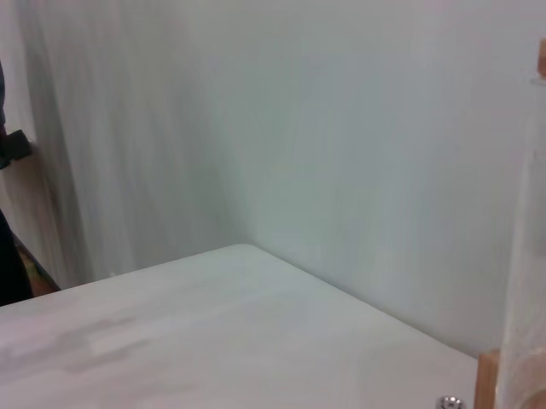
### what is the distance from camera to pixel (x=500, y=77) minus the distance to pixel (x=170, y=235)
-67.7 cm.

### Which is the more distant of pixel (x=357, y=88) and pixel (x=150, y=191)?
Pixel (x=150, y=191).

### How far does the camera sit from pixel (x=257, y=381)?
51.9 cm.

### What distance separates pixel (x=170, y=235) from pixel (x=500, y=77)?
82.1 cm.

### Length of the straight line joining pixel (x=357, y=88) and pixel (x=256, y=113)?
21.4 cm.

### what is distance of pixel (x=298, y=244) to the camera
75.5 cm.

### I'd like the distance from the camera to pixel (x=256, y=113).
76.2 cm.

